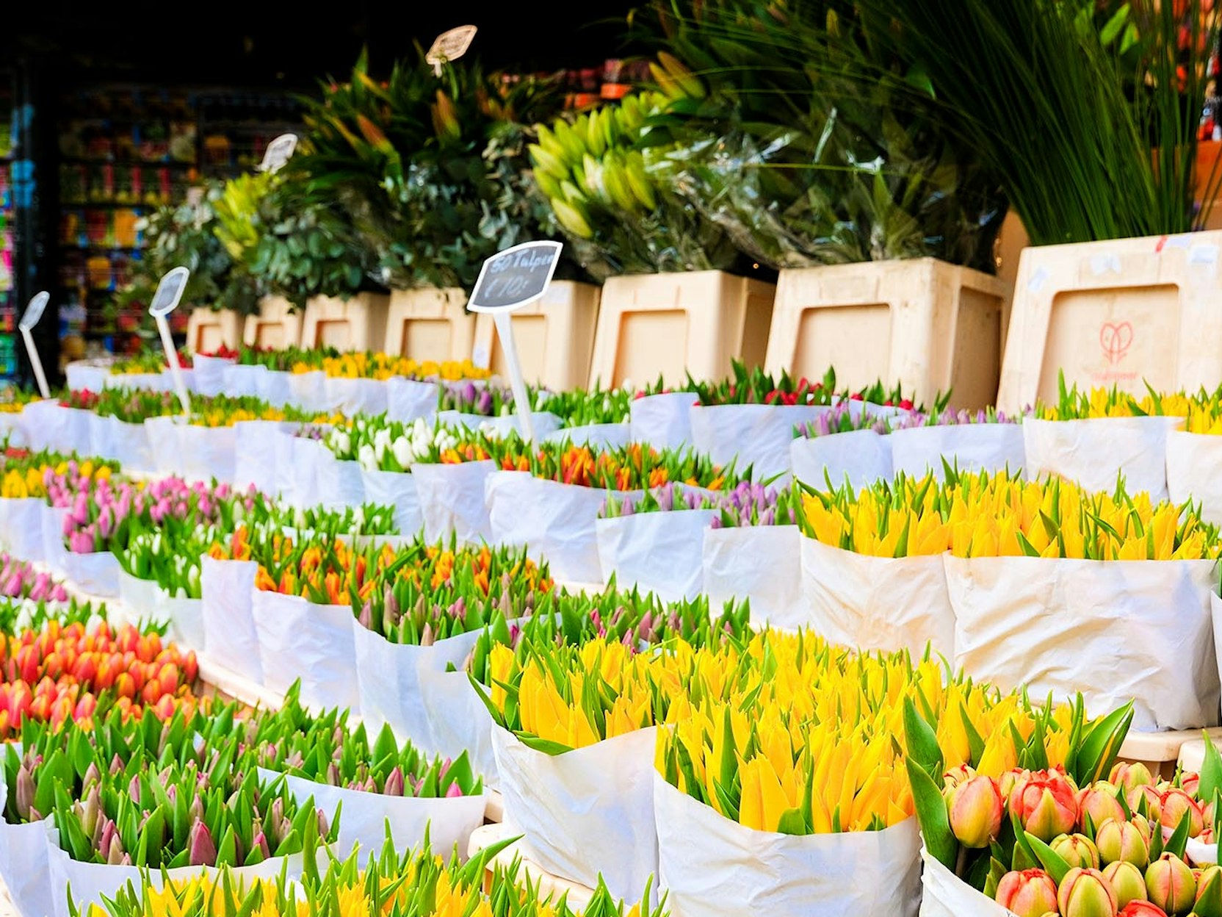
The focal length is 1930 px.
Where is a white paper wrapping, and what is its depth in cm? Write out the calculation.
Position in the image: (1092, 633)
Opposite edges: (951, 599), (1213, 659)
Size in the image = √((1213 − 951)² + (659 − 599)²) = 269 px
True size ≈ 29.2 cm
Depth = focal length × true size / size in the image = 1930 × 29.2 / 269 = 209.5 cm
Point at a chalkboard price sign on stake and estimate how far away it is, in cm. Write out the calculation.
Position in the image: (508, 296)
Opposite edges: (516, 244), (525, 437)
Size in the image = √((525 − 516)² + (437 − 244)²) = 193 px
True size ≈ 32.9 cm
Depth = focal length × true size / size in the image = 1930 × 32.9 / 193 = 329.0 cm
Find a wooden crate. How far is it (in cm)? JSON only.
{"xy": [1143, 314], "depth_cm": 327.8}
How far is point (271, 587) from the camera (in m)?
2.808
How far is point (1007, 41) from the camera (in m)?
3.214
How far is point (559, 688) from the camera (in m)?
2.013
